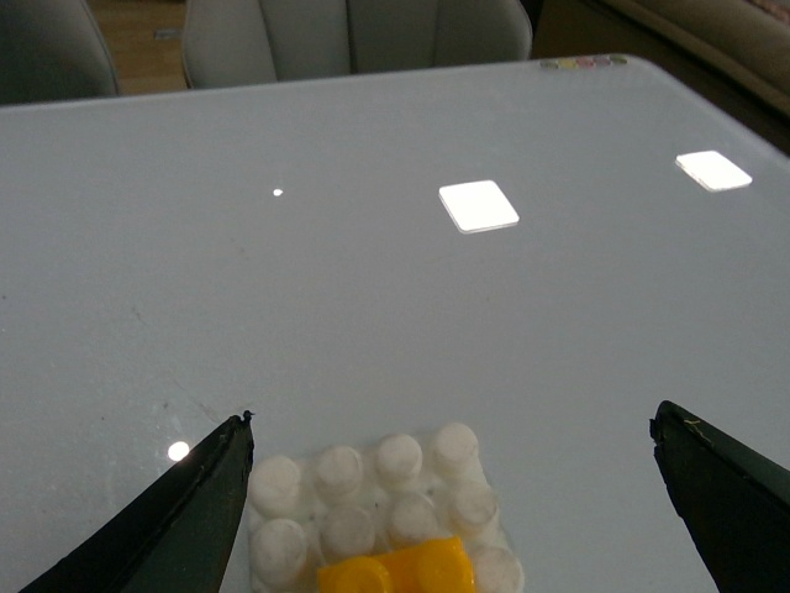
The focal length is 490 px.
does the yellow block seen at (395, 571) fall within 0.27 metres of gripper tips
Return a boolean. true
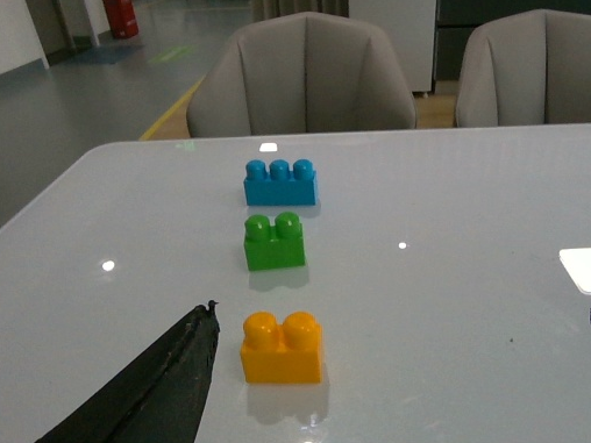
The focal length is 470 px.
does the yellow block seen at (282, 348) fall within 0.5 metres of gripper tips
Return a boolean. true
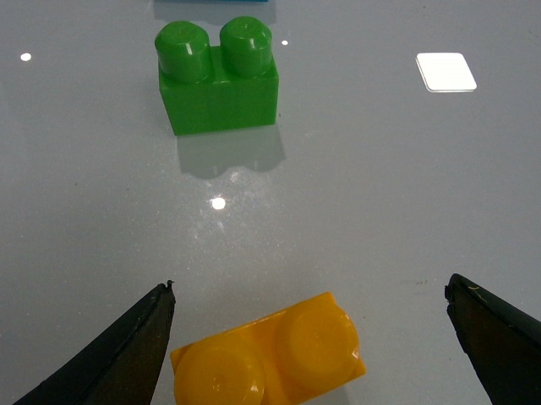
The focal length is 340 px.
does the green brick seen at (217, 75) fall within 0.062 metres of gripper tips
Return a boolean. false
